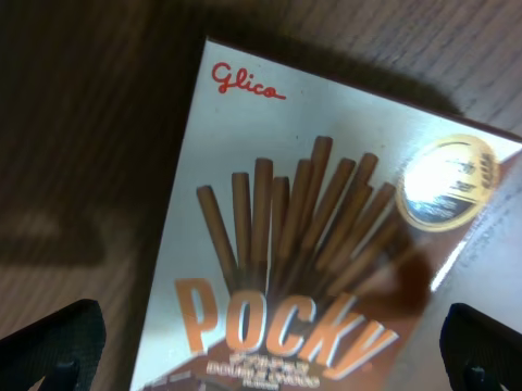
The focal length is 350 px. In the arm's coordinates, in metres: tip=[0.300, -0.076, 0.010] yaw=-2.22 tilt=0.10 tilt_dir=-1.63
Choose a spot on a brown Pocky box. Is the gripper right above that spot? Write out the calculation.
Brown Pocky box: pixel (336, 184)
Going straight down, the gripper lands at: (266, 319)
Offset right in the image ≈ 0.015 m
Offset up in the image ≈ 0.039 m
Image right, in the arm's axes = (cos(yaw), sin(yaw)) = (cos(-2.22), sin(-2.22)) = (-0.605, -0.797)
Image up, in the arm's axes = (-sin(yaw), cos(yaw)) = (0.797, -0.605)
Move = offset right · image right + offset up · image up = 0.015 · (-0.605, -0.797) + 0.039 · (0.797, -0.605) = (0.022, -0.036) m
Goal = tip + move = (0.300, -0.076) + (0.022, -0.036) = (0.322, -0.112) m
Distance to move = √(0.022² + (-0.036)²) = 0.042 m
Lined up (within 0.02 m)? 0.042 ≥ 0.02, so no
